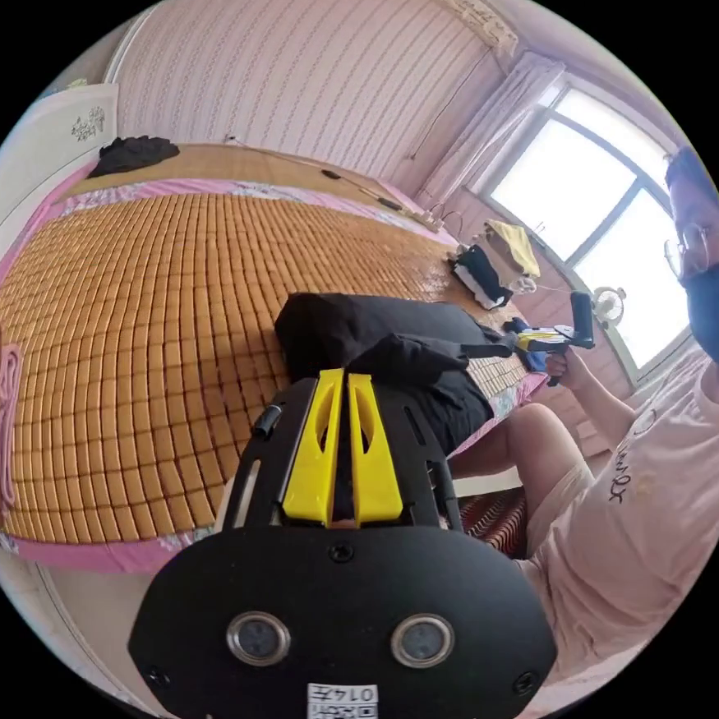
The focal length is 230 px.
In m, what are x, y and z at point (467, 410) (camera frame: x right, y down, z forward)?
(0.222, 0.102, 0.440)

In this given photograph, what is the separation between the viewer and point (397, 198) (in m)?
1.465

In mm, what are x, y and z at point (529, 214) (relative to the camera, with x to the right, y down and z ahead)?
(1530, -1315, 1510)

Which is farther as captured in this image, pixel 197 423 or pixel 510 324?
pixel 510 324

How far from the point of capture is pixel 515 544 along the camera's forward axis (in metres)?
0.304

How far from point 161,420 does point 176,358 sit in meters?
0.085

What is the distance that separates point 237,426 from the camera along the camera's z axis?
0.240 m

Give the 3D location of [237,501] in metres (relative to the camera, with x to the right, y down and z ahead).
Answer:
(-0.038, 0.044, 0.057)

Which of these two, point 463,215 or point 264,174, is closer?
point 264,174

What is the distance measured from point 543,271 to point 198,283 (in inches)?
84.82

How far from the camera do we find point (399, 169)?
169.3cm

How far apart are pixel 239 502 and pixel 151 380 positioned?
0.886 feet

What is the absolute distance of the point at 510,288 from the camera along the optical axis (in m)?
0.752

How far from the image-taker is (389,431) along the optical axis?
85 millimetres

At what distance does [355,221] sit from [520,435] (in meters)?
0.880

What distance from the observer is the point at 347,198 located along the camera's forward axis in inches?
37.47

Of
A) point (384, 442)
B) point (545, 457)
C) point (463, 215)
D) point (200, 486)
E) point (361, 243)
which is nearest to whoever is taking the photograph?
point (384, 442)

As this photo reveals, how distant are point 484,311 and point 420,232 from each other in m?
0.568

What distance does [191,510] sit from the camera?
16.6 cm

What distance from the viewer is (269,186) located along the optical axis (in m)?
0.714

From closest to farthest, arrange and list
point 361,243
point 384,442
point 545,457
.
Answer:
point 384,442, point 545,457, point 361,243

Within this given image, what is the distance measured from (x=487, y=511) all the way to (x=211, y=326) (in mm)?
667

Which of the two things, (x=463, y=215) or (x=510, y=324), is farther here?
(x=463, y=215)
